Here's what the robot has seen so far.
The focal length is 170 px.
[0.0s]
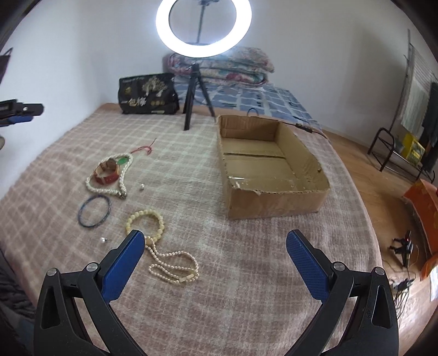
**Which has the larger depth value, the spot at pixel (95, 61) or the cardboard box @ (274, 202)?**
Looks like the spot at pixel (95, 61).

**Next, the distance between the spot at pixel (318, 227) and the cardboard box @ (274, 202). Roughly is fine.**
They're about 106 mm apart.

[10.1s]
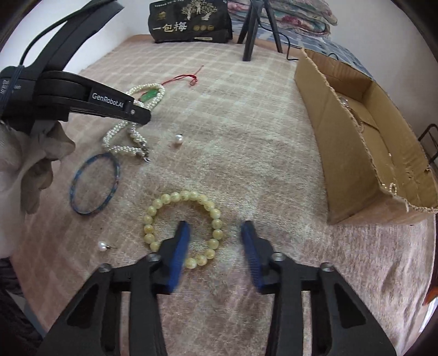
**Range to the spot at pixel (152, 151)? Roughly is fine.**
152 mm, roughly.

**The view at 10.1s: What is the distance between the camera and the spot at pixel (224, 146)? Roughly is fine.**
152 mm or so.

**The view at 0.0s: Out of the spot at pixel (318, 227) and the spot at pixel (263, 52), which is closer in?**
The spot at pixel (318, 227) sits closer.

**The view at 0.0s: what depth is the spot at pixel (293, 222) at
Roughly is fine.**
I'd estimate 244 mm.

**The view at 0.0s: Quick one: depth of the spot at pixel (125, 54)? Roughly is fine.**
Depth: 604 mm.

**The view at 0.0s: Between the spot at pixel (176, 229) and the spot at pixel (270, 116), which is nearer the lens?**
Pretty sure it's the spot at pixel (176, 229).

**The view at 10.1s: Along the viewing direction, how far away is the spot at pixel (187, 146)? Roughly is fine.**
Its depth is about 153 mm.

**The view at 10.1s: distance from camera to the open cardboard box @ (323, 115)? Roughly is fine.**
It's about 132 mm away.

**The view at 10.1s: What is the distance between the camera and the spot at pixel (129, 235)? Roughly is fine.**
116 mm.

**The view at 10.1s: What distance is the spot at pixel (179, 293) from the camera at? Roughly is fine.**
Roughly 97 mm.

